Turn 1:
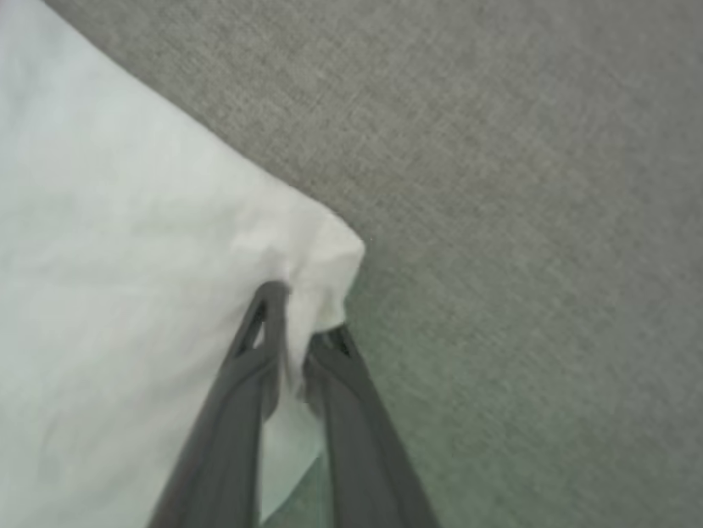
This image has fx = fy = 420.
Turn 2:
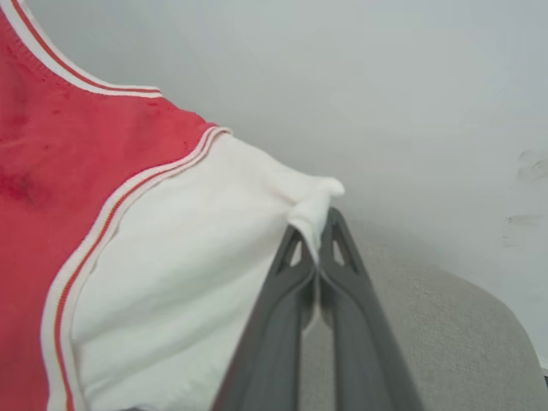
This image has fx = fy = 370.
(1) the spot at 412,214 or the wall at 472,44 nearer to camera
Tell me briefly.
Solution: The wall at 472,44 is the nearer one.
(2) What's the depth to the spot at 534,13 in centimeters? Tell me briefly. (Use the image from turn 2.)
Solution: Estimated at 34.1 cm.
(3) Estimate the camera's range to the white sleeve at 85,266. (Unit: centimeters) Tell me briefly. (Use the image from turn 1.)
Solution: The depth is 8.1 cm.
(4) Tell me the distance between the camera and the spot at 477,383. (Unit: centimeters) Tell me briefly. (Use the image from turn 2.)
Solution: Somewhere near 31.6 cm.
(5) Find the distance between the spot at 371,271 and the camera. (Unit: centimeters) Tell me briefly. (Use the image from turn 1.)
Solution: Depth: 10.1 cm.
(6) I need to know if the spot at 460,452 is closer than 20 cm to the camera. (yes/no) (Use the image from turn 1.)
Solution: Yes
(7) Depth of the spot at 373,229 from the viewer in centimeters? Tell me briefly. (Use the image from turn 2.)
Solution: Estimated at 56.7 cm.
